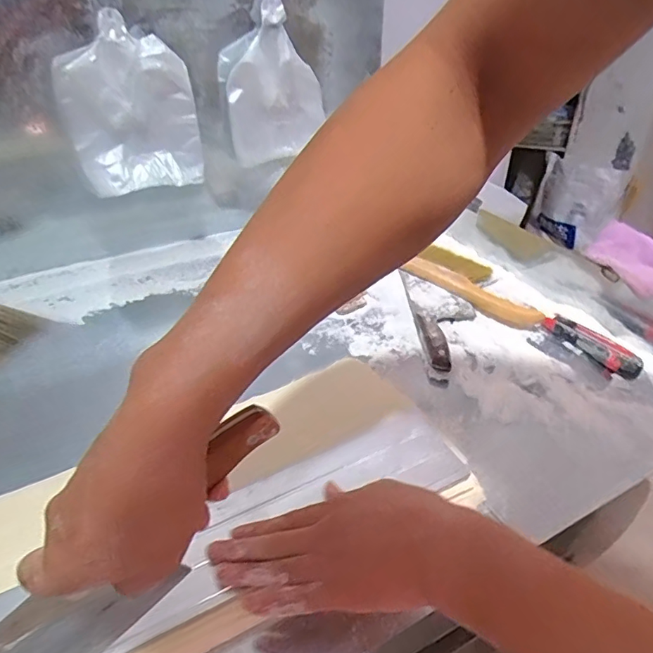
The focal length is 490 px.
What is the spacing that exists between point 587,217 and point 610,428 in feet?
5.226

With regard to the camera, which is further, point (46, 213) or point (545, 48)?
point (46, 213)

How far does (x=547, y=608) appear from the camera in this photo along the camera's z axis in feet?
0.911

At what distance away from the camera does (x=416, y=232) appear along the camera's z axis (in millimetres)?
282

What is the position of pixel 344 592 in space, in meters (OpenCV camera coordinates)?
(0.013, 0.194, 0.361)

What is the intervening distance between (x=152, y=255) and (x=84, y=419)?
0.414 m

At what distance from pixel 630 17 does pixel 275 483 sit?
41.9 cm

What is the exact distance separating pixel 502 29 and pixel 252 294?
0.585 feet

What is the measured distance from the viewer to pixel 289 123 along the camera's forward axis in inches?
40.13

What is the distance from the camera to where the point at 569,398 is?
24.26 inches

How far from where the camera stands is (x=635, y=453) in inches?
21.26

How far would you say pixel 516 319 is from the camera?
2.445ft

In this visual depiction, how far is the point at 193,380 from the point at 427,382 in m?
0.468

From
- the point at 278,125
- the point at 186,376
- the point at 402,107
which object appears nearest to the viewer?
the point at 186,376

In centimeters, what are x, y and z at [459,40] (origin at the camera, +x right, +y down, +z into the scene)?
(6.8, -14.6, 25.4)

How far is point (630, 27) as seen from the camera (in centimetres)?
22.7

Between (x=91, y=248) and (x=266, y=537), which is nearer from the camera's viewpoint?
(x=266, y=537)

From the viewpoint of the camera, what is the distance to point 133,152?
84.4 cm

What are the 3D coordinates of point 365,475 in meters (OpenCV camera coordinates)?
(0.038, 0.146, 0.485)

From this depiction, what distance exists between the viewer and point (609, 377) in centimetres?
67.0

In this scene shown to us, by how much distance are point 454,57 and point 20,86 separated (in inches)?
28.56

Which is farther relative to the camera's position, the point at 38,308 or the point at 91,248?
the point at 91,248

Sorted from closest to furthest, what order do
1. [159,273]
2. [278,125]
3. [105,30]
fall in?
[105,30]
[159,273]
[278,125]
